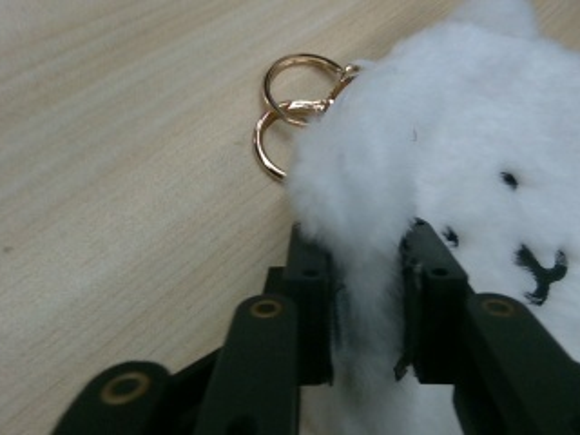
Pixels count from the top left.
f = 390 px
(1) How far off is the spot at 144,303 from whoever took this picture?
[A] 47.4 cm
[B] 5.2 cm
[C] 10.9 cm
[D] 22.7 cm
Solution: C
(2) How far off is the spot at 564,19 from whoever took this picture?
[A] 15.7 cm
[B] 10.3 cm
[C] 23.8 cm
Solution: A
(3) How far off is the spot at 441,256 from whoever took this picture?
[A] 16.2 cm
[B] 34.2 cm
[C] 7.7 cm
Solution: C
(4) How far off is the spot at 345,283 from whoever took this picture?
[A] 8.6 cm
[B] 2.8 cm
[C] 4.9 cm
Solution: A
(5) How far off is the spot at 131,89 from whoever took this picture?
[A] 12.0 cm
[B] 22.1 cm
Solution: A
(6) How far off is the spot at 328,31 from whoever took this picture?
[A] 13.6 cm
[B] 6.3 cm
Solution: A
